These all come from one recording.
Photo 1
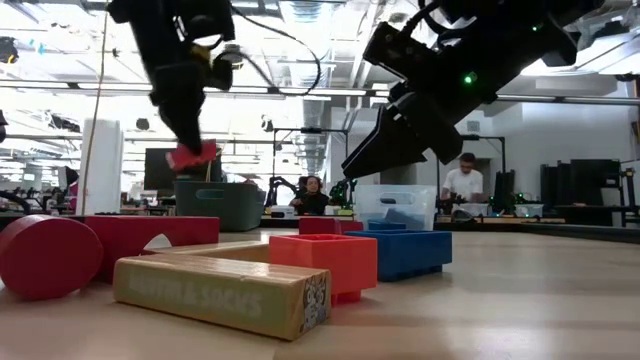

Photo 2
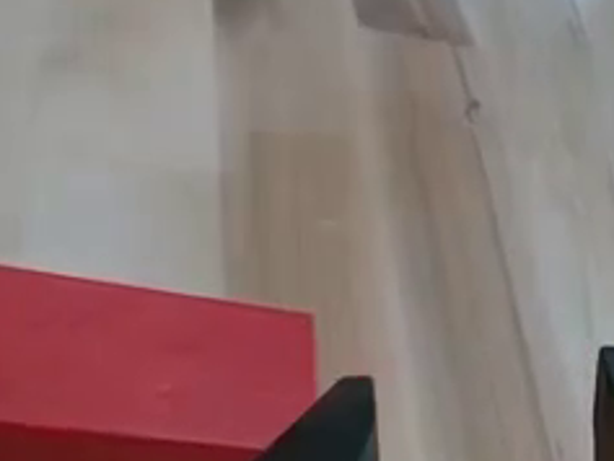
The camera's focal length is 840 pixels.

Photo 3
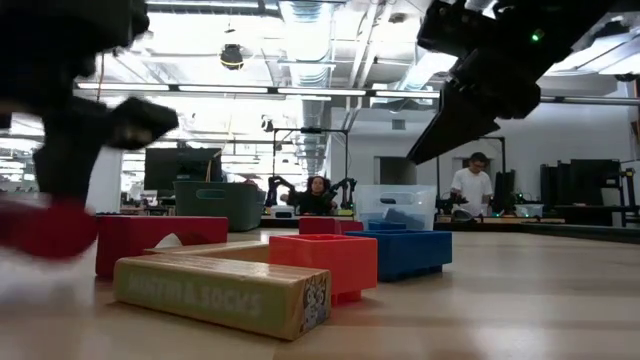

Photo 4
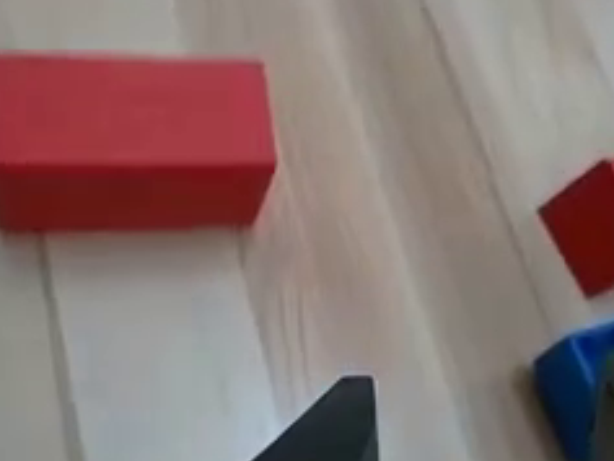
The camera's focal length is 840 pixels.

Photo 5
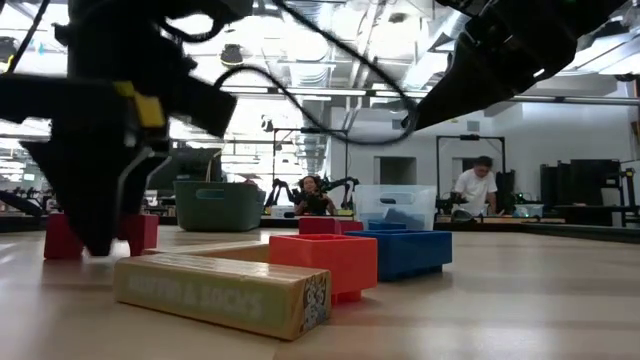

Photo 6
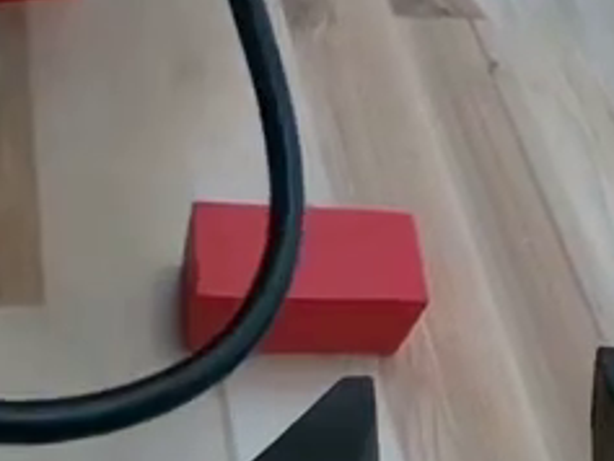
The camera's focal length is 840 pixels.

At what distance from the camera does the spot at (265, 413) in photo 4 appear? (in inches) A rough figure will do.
8 inches
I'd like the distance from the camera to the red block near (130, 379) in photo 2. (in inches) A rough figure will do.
6 inches
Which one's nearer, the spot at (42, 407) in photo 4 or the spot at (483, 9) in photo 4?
the spot at (42, 407) in photo 4
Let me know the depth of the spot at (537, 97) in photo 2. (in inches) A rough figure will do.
10 inches
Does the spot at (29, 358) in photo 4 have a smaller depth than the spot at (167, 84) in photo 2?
yep
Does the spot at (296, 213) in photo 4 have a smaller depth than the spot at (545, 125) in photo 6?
yep
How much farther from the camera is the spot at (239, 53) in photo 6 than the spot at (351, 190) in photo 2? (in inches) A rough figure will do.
3 inches
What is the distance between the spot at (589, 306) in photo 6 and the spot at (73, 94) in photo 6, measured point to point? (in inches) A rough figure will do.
7 inches
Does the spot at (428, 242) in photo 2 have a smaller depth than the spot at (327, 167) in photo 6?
yep
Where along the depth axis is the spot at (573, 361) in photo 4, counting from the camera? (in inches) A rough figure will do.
8 inches
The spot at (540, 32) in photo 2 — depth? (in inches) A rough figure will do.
11 inches
